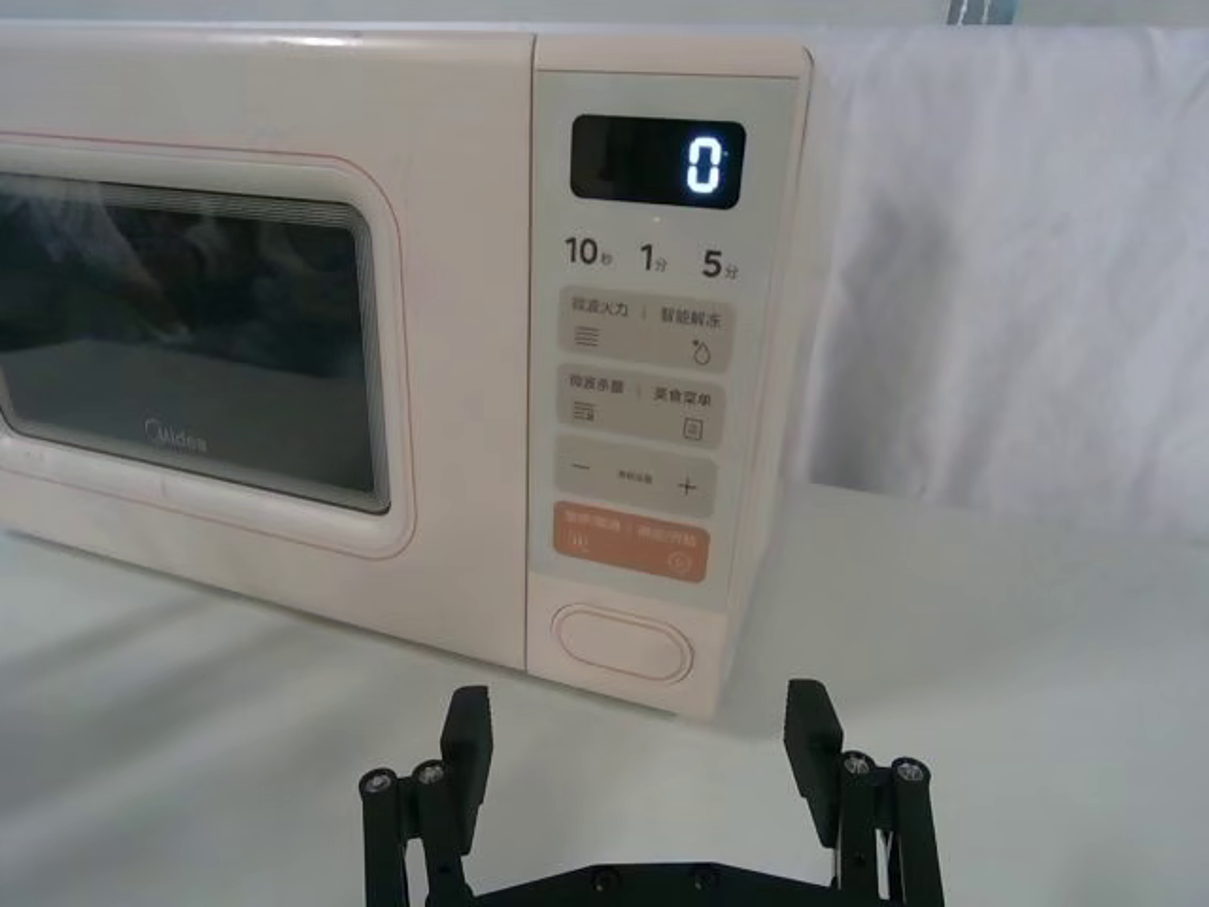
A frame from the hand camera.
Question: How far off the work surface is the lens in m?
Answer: about 0.231 m

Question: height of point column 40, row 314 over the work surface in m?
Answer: about 0.134 m

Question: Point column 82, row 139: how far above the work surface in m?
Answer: about 0.210 m

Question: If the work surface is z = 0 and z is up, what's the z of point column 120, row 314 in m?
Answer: about 0.140 m

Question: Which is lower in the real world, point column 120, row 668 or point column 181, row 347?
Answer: point column 120, row 668

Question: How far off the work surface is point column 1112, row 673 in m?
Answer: about 0.000 m

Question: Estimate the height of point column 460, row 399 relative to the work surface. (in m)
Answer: about 0.131 m

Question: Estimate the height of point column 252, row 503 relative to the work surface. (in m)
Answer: about 0.063 m

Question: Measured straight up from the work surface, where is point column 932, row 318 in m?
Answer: about 0.106 m

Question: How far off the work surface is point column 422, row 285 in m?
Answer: about 0.171 m

